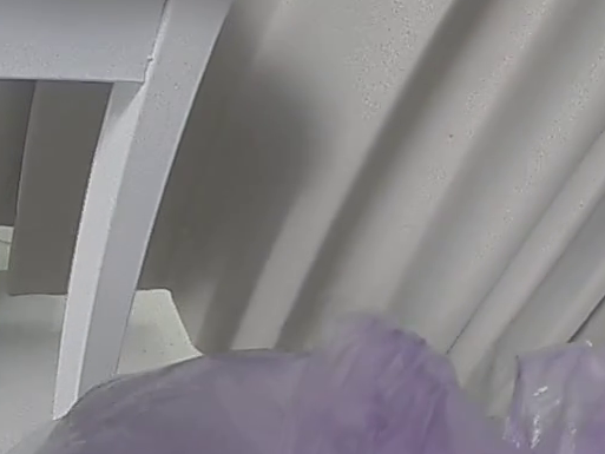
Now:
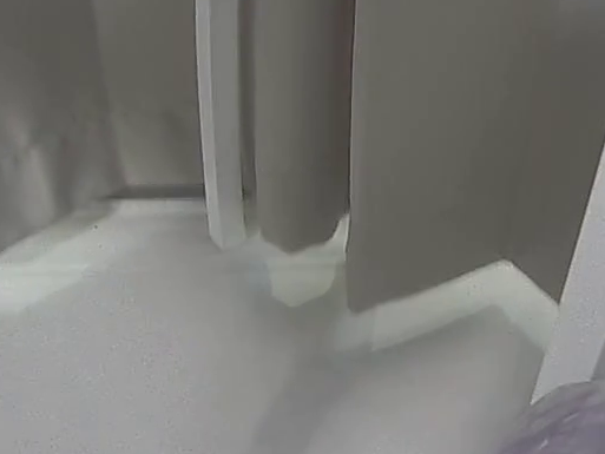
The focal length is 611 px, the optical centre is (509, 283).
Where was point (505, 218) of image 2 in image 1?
[164, 250]
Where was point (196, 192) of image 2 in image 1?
out of view
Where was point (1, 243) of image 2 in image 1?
out of view
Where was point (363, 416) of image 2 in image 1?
out of view
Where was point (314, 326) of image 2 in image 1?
out of view
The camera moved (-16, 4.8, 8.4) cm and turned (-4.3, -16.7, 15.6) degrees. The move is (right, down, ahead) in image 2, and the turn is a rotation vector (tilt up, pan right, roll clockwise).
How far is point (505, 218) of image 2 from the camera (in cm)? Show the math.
In image 1: (164, 250)
Lens distortion: too large to triangulate
Depth ≈ 51.5 cm
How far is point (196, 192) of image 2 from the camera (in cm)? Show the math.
In image 1: out of view, so can't triangulate
Depth ≈ 55.0 cm
